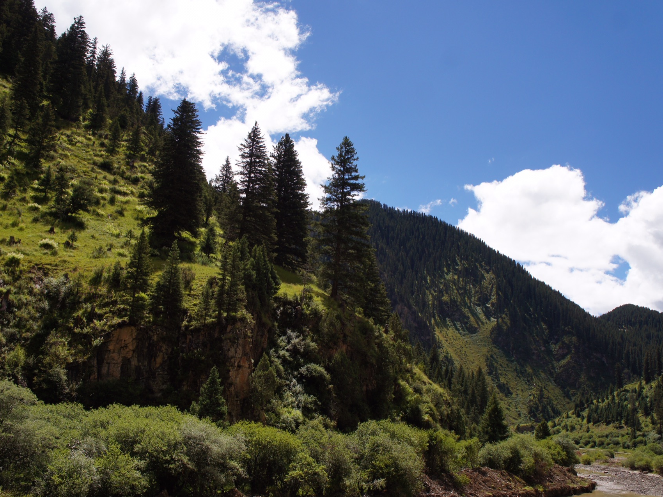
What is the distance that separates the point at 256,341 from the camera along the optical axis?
76.3 ft

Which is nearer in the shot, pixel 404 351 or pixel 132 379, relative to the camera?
pixel 132 379

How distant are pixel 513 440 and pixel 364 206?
1067 inches

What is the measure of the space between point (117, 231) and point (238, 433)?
25.8m

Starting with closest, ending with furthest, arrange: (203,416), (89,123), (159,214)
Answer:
(203,416) → (159,214) → (89,123)

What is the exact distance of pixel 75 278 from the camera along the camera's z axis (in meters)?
20.7

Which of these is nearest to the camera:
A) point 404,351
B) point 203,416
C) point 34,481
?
point 34,481

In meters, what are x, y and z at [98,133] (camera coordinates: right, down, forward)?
(-41.15, -20.36, 62.13)

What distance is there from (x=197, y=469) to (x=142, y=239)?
1317 cm

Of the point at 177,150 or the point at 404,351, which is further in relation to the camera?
the point at 404,351

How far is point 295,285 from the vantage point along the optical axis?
108ft

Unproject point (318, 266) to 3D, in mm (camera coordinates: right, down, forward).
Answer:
(-1363, 1799, 35631)

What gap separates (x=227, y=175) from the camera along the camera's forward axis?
59.1 metres

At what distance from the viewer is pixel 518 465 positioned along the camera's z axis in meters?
34.0

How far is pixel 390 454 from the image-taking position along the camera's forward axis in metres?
19.6

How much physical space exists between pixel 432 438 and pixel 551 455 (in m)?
30.8

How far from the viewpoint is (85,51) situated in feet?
222

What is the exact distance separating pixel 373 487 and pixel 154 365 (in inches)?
519

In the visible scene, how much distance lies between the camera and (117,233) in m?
32.9

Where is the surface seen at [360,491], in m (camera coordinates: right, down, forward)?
(1.42, 12.38, 18.43)

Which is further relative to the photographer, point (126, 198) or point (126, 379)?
point (126, 198)

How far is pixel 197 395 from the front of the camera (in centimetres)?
1858

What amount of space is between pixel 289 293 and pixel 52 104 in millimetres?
58955
